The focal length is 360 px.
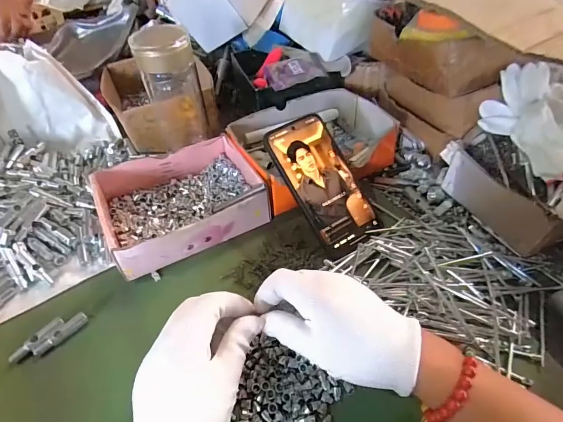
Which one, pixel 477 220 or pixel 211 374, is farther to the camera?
pixel 477 220

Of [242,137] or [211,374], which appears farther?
[242,137]

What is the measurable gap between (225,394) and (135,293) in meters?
0.185

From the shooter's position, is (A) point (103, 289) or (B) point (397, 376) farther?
(A) point (103, 289)

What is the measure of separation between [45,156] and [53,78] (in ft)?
0.377

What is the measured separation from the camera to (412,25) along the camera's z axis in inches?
17.63

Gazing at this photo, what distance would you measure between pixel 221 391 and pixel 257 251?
18.1 cm

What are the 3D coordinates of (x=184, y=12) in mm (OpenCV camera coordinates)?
(-156, -318, 576)

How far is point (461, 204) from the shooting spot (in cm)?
42.4

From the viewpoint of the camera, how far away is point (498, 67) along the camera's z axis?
409mm

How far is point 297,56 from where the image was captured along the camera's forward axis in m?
0.533

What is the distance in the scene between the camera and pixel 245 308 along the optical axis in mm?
286

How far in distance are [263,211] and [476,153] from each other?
25.6cm

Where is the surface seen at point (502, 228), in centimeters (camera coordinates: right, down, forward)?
(23.8, 1.9, 39.0)

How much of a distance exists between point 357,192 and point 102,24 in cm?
68.6

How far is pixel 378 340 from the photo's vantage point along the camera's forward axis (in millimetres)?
243

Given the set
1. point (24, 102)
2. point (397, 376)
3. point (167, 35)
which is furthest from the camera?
point (24, 102)

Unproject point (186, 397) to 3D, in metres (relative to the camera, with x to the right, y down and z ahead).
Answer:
(-0.063, 0.123, 0.238)

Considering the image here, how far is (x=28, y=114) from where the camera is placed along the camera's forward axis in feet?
1.767

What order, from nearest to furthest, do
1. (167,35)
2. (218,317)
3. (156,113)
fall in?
(218,317) → (167,35) → (156,113)

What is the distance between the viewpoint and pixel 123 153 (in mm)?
540

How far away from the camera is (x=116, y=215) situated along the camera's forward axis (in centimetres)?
43.4

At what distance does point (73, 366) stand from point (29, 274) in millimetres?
127
